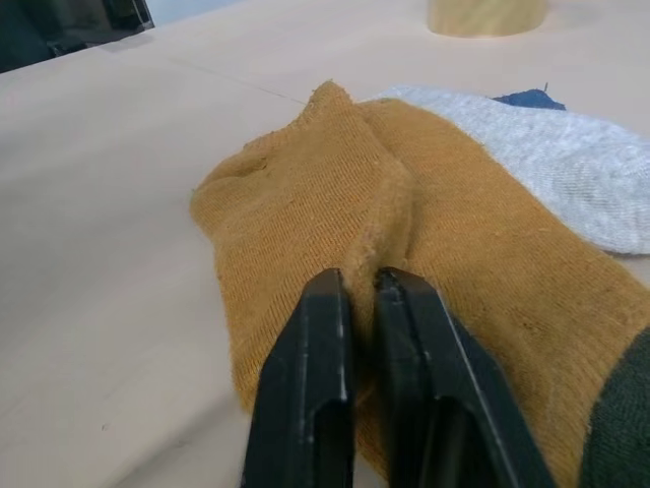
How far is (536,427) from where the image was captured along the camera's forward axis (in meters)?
0.079

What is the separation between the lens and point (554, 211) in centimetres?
14.4

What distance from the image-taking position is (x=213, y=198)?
0.166 m

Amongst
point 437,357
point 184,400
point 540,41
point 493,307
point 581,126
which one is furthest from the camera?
point 540,41

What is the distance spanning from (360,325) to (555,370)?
0.145ft

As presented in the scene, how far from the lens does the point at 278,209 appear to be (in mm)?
130

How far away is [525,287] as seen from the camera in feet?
0.325

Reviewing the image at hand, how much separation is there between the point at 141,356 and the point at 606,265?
0.146m

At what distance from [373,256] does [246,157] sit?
99mm

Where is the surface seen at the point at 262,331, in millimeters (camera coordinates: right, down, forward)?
(-15, 23, 103)

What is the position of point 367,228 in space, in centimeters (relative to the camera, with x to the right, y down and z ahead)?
(1.2, -0.4, 10.1)

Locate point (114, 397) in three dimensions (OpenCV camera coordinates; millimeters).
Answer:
(-68, 51, 131)

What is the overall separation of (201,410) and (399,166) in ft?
0.315

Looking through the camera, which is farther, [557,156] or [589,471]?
[557,156]

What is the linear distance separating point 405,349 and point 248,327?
0.055 m

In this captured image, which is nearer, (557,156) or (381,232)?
(381,232)

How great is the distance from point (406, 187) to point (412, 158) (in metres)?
0.027

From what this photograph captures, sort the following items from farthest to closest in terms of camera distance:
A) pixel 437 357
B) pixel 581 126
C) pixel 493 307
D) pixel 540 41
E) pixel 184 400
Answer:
pixel 540 41, pixel 581 126, pixel 184 400, pixel 493 307, pixel 437 357

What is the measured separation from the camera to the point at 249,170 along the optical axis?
0.170 m

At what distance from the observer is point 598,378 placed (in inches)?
3.23

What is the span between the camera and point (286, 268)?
0.371ft

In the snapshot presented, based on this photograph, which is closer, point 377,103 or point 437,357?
point 437,357

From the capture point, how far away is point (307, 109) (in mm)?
161
